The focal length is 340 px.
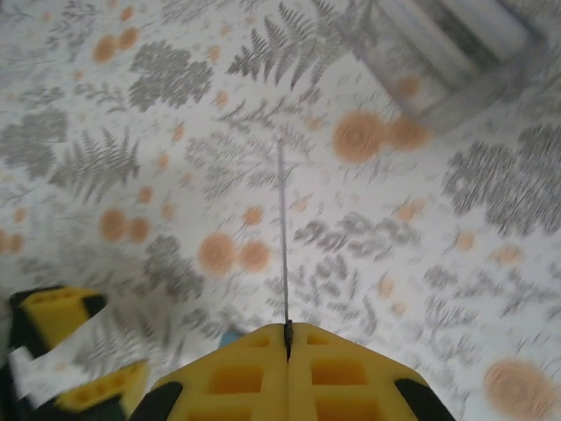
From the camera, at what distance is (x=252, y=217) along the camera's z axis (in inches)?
12.90

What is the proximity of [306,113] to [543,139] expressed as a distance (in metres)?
0.188

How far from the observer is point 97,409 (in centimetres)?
22.2

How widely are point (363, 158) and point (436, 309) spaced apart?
0.439ft

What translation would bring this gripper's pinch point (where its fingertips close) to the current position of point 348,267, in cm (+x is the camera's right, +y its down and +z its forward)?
(5.3, 1.2, 19.3)

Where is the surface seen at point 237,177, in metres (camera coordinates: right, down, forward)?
(-0.045, -0.032, 0.340)

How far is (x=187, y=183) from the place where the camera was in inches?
14.29

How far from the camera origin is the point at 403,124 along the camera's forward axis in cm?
28.6

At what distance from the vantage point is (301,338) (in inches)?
3.13

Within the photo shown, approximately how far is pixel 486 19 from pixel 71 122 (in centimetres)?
48.2

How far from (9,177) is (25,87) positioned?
13.8 centimetres

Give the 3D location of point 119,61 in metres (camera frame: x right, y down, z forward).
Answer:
(-0.209, -0.190, 0.433)

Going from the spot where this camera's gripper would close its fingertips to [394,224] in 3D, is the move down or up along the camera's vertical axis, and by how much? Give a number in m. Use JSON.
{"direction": "up", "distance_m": 0.024}

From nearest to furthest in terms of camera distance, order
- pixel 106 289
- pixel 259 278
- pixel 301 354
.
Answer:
pixel 301 354
pixel 259 278
pixel 106 289

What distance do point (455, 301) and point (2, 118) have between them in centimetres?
64.8

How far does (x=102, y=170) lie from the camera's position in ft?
1.364

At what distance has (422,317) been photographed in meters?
0.260

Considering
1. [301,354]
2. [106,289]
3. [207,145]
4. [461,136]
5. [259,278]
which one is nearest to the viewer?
[301,354]

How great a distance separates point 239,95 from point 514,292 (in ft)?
0.974

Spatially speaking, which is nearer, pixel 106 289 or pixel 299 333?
pixel 299 333

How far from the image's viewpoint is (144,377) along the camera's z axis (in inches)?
10.33

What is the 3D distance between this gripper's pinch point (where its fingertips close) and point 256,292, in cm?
22.6

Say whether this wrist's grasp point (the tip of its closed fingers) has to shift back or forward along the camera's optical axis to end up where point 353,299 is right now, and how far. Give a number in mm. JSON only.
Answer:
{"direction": "forward", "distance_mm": 188}

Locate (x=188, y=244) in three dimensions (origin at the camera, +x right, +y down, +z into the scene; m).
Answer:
(-0.097, 0.035, 0.351)

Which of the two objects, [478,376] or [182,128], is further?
[182,128]

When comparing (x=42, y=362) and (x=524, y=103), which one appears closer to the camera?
(x=524, y=103)

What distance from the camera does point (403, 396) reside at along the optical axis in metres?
0.057
